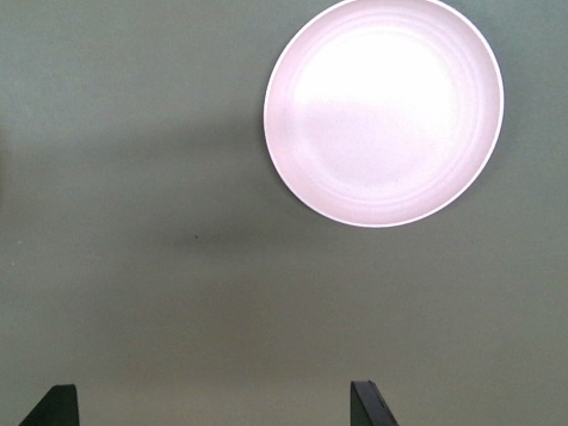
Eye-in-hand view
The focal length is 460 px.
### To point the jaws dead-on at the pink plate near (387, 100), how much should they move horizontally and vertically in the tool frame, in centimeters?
Move 13.8 cm to the right and 13.8 cm up.

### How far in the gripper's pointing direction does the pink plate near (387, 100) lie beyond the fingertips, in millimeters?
Still 255 mm.

